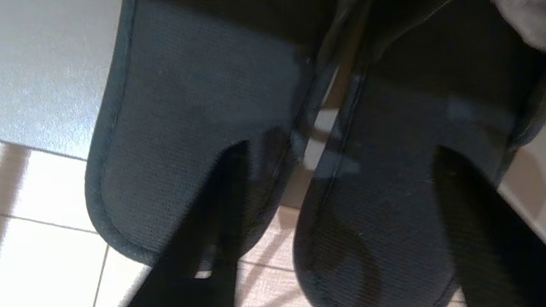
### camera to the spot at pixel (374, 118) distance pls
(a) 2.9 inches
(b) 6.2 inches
(b)

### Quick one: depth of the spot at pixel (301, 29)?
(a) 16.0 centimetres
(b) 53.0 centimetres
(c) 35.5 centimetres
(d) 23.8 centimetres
(a)

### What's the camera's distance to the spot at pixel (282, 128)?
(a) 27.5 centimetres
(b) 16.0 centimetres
(b)

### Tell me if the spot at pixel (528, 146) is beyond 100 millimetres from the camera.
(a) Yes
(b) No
(a)

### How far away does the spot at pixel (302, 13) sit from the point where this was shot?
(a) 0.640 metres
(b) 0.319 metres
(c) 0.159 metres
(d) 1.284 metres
(c)

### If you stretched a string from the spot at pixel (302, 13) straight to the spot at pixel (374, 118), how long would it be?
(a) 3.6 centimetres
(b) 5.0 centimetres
(b)

